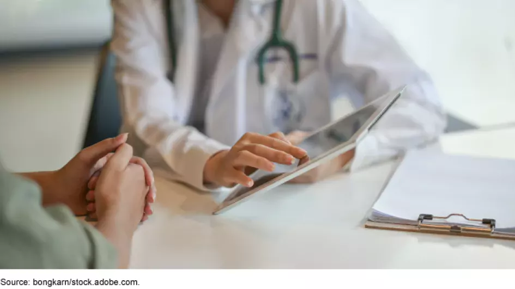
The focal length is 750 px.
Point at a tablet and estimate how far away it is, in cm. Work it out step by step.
Location: (317, 148)
Endpoints: (214, 214), (404, 86)
Size in pixels = √((404 − 214)² + (214 − 86)²) = 229 px
Real size ≈ 26.1 cm
Depth = focal length × real size ÷ size in pixels = 750 × 26.1 ÷ 229 = 85.5 cm
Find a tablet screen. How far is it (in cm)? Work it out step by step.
Location: (318, 143)
Endpoints: (225, 200), (387, 96)
Size in pixels = √((387 − 225)² + (200 − 96)²) = 193 px
Real size ≈ 22.3 cm
Depth = focal length × real size ÷ size in pixels = 750 × 22.3 ÷ 193 = 86.7 cm
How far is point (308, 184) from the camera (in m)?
0.976
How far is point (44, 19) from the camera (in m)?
0.937
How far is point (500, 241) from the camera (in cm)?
79.5
